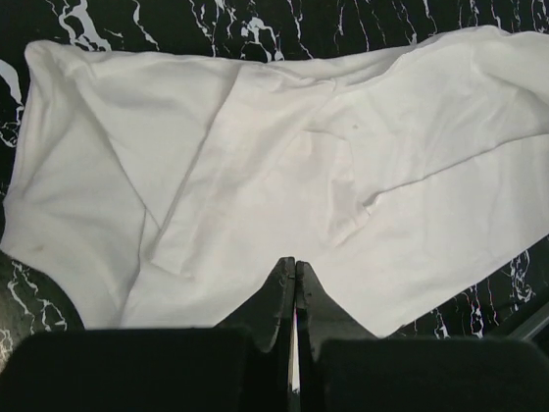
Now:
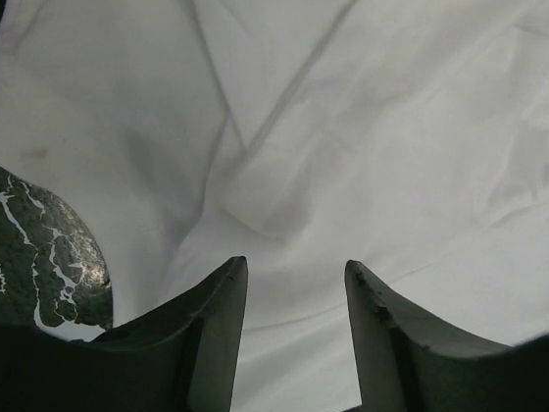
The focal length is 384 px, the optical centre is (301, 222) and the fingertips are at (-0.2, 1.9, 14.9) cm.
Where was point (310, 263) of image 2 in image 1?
[218, 289]
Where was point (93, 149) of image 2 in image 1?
[70, 242]
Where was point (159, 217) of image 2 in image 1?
[113, 279]
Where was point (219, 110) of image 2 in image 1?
[140, 209]
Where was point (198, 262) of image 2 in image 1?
[142, 303]
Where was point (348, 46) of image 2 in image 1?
[208, 160]
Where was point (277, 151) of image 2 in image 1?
[180, 225]
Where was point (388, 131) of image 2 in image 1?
[245, 200]
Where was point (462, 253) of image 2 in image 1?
[323, 268]
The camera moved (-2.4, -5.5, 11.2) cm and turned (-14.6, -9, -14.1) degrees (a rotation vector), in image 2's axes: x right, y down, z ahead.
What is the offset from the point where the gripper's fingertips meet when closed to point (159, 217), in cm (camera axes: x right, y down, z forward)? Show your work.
In image 1: (113, 279)
Lens distortion: small
Without the rotation = (113, 279) rotated by (14.6, 9, 14.1) degrees = (185, 143)
Disparity in y = 143 - 217 = -74 px
Pixels from centre = 143 - 222 = -79 px
Depth = (focal length * move down - pixels from centre * move ahead) / disparity = (384 * (-5.5) - (-79) * 11.2) / (-74) = (-2112 - (-884.8)) / (-74) = -1227.2 / (-74) = 16.6 cm
Right of the camera = (x - centre x) * depth / focal length = (159 - 301) * 16.6 / 384 = -6.1 cm
Down from the camera = (y - centre y) * depth / focal length = (217 - 222) * 16.6 / 384 = -0.2 cm
From the fingertips = (right, down, depth) - fingertips = (-6.1, -0.2, 16.6) - (-0.2, 1.9, 14.9) = (-5.9, -2.1, 1.7) cm
Is that point where the fingertips would close? no
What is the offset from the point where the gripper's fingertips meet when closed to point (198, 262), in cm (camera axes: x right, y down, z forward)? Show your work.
In image 1: (142, 303)
Lens distortion: small
Without the rotation = (142, 303) rotated by (14.6, 9, 14.1) degrees = (207, 172)
Disparity in y = 172 - 262 = -90 px
Pixels from centre = 172 - 222 = -50 px
Depth = (focal length * move down - pixels from centre * move ahead) / disparity = (384 * (-5.5) - (-50) * 11.2) / (-90) = (-2112 - (-560)) / (-90) = -1552 / (-90) = 17.2 cm
Right of the camera = (x - centre x) * depth / focal length = (198 - 301) * 17.2 / 384 = -4.6 cm
Down from the camera = (y - centre y) * depth / focal length = (262 - 222) * 17.2 / 384 = 1.8 cm
From the fingertips = (right, down, depth) - fingertips = (-4.6, 1.8, 17.2) - (-0.2, 1.9, 14.9) = (-4.4, -0.1, 2.3) cm
Is that point where the fingertips would close? no
